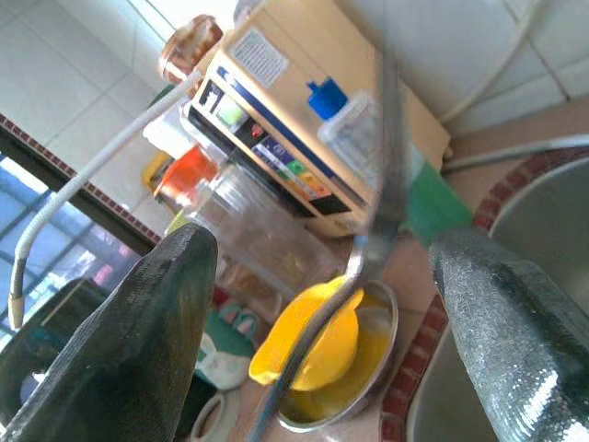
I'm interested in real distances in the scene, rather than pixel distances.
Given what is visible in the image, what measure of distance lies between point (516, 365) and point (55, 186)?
3.308ft

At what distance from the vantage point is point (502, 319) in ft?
0.226

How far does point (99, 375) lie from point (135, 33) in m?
0.900

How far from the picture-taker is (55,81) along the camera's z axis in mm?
868

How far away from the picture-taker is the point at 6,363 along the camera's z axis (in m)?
0.446

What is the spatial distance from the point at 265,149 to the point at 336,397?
273 millimetres

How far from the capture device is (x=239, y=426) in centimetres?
43.7

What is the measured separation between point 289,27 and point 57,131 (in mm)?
744

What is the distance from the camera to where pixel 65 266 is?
93.3cm

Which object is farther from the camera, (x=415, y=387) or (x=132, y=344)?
(x=415, y=387)

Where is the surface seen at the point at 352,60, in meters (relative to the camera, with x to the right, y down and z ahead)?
(0.062, -0.168, 0.396)

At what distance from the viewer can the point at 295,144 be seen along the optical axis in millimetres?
385

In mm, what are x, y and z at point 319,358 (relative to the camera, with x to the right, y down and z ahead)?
(22, 125, 324)

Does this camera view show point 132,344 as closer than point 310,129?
Yes

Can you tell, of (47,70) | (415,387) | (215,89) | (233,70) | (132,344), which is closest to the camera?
(132,344)

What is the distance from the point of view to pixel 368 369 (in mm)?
334

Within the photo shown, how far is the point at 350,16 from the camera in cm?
41.3

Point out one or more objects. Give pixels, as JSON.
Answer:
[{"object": "thin metal utensil", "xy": [373, 230]}]
